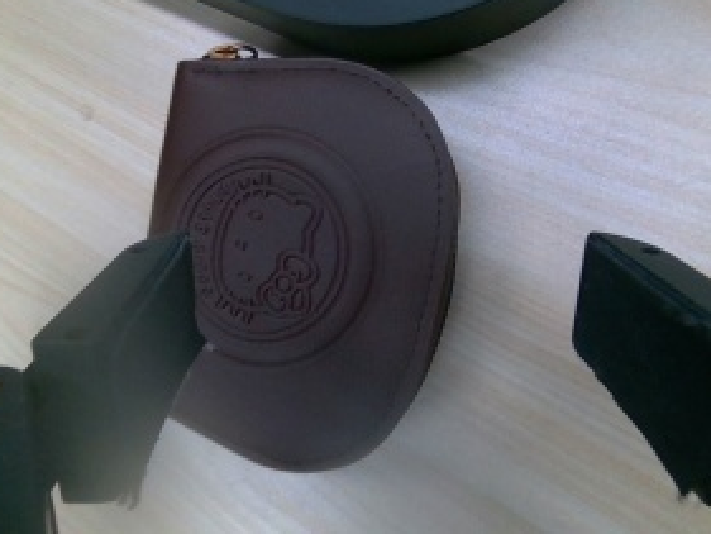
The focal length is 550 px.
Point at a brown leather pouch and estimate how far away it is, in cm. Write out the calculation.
Location: (307, 191)
Edge pixels: (303, 59), (303, 469)
Span in the image = 469 - 59 = 410 px
Real span ~ 10.6 cm
Depth = focal length * real span / span in the image = 550 * 10.6 / 410 = 14.2 cm
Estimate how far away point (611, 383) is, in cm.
9.1
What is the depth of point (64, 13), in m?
0.20
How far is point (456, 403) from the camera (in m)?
0.16
